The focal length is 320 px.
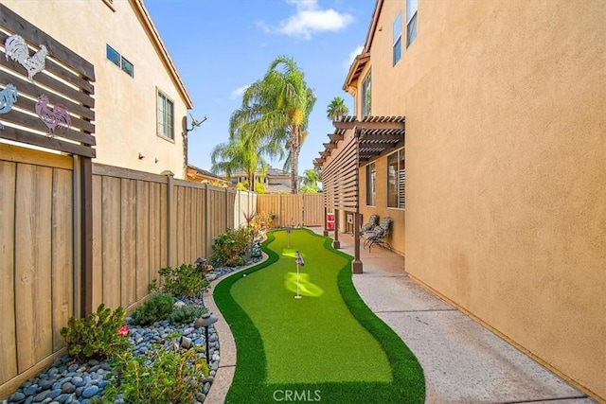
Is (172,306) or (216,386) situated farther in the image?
(172,306)

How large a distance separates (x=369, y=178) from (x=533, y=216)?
9136mm

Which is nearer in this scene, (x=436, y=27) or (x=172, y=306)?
(x=172, y=306)

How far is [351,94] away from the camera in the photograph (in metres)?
14.6

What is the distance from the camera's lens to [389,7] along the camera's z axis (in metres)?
9.21

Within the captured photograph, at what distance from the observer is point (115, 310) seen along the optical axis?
334 centimetres

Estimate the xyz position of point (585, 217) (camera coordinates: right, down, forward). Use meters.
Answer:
(2.26, 0.12, 2.53)

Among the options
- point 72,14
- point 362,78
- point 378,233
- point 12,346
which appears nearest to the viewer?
point 12,346

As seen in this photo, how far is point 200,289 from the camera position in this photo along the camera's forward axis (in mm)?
5156

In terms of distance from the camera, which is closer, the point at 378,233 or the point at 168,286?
the point at 168,286

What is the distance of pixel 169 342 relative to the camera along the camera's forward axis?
3.47 meters

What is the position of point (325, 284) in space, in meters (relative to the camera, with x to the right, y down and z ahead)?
(0.42, 1.57, 6.02)

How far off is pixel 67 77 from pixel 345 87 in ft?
43.0

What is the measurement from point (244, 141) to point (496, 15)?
18.9 meters

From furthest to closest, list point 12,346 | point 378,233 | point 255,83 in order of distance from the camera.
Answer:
1. point 255,83
2. point 378,233
3. point 12,346

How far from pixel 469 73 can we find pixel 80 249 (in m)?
4.97

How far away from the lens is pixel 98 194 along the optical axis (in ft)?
11.4

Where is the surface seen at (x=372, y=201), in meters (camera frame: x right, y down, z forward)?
(2.57, -0.04, 11.70)

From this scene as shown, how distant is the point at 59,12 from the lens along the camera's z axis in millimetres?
6371

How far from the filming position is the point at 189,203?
244 inches

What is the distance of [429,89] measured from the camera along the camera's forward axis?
17.7ft

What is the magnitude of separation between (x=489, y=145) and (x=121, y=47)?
948 centimetres

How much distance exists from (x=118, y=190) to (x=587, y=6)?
488cm
